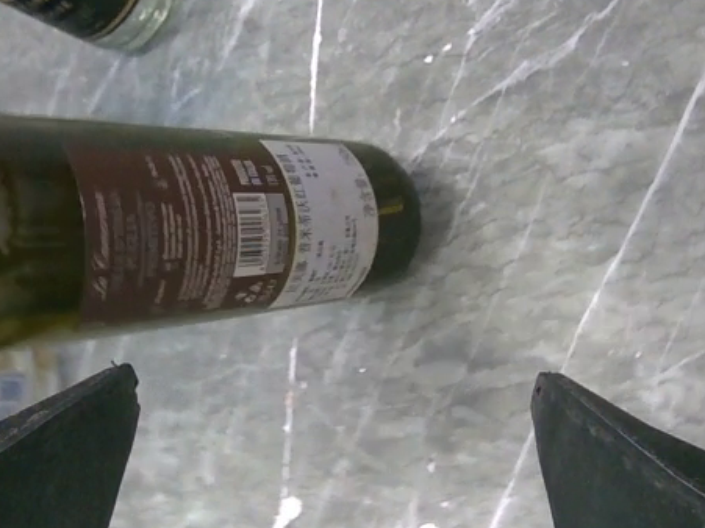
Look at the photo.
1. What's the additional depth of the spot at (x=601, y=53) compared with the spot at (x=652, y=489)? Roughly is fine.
8in
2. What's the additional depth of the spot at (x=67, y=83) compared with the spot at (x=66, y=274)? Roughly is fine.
12in
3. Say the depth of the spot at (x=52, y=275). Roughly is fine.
8in
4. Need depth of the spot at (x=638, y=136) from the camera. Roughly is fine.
11in
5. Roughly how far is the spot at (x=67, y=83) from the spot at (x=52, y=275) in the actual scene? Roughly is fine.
14in
